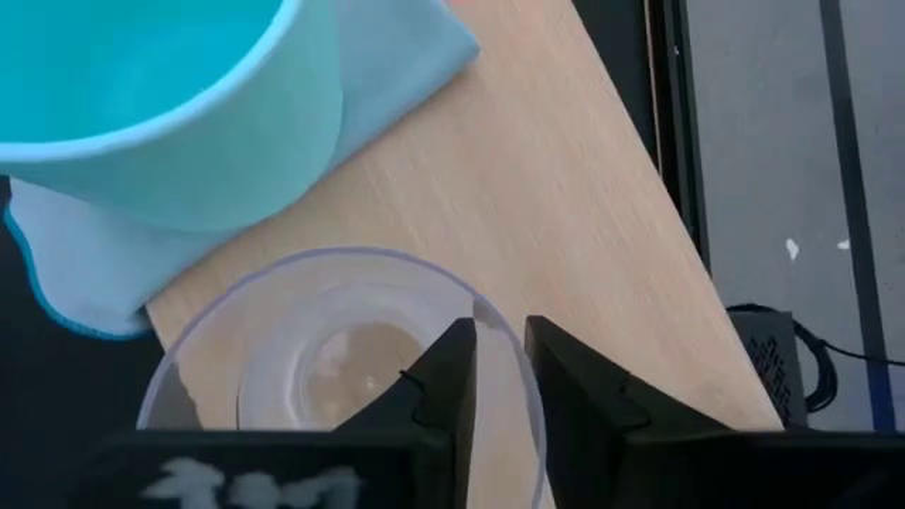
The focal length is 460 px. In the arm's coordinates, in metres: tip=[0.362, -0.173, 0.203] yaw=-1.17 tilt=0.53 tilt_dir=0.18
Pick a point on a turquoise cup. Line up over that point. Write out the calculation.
Turquoise cup: pixel (115, 58)
Going straight down, the gripper lands at: (464, 331)
Offset right in the image ~ -0.114 m
Offset up in the image ~ 0.084 m
Image right, in the arm's axes = (cos(yaw), sin(yaw)) = (cos(-1.17), sin(-1.17)) = (0.390, -0.921)
Image up, in the arm's axes = (-sin(yaw), cos(yaw)) = (0.921, 0.390)
Move = offset right * image right + offset up * image up = -0.114 * (0.390, -0.921) + 0.084 * (0.921, 0.390) = (0.033, 0.138) m
Target = tip + move = (0.362, -0.173) + (0.033, 0.138) = (0.395, -0.035) m
Distance to move = sqrt(0.033**2 + 0.138**2) = 0.142 m
Lined up to begin with (within 0.02 m)? 0.142 >= 0.02, so no
